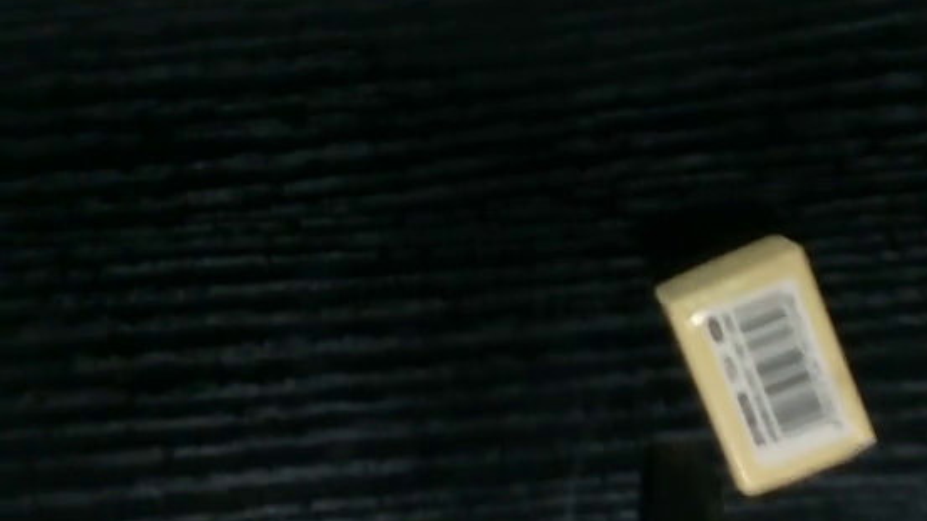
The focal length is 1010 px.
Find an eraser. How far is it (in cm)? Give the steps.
Pixel: (746, 312)
Opposite edges: (723, 257), (814, 473)
Size in pixels = sqrt((814 - 723)^2 + (473 - 257)^2) = 234 px
Real size ≈ 3.7 cm
Depth = focal length * real size / size in pixels = 1010 * 3.7 / 234 = 16.0 cm
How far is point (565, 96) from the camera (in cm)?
16.8
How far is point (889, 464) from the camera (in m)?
0.177
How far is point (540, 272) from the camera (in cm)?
17.2
